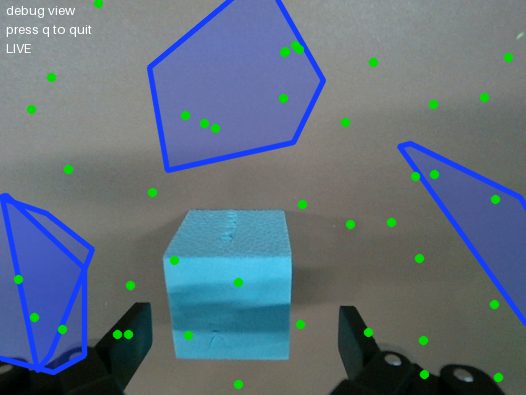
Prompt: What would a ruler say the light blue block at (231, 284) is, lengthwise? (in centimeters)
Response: 8.0 cm.

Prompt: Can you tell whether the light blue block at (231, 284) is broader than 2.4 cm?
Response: Yes.

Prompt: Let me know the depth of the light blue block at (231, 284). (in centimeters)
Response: 14.1 cm.

